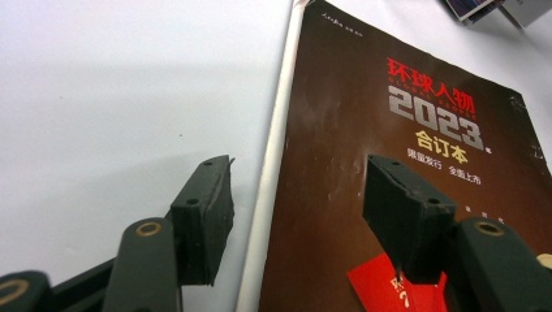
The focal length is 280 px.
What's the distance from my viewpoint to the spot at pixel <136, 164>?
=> Estimated at 11 centimeters.
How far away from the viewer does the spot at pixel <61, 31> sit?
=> Looks like 12 centimeters.
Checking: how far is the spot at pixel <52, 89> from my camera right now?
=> 11 centimeters or so.
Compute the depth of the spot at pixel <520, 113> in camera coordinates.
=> It's 23 centimeters away.
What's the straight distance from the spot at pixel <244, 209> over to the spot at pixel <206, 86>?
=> It's about 6 centimeters.
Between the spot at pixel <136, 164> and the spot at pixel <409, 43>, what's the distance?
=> Close to 22 centimeters.
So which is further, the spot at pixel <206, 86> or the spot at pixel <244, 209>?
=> The spot at pixel <206, 86> is further away.
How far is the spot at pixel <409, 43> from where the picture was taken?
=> Close to 23 centimeters.
